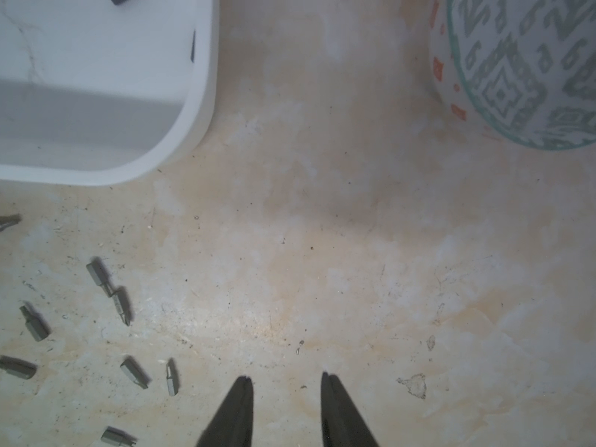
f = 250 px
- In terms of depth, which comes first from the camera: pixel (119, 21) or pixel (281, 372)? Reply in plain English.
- Pixel (119, 21) is closer to the camera.
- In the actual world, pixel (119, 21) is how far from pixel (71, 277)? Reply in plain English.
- I get 15.0 centimeters.
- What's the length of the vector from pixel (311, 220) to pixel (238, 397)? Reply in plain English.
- About 11.2 centimeters, straight-line.
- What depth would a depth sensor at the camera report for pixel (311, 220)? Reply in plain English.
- About 17.1 centimeters.
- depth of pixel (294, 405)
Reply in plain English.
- It's roughly 19.4 centimeters from the lens.
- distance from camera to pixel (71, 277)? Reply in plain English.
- Depth: 16.1 centimeters.
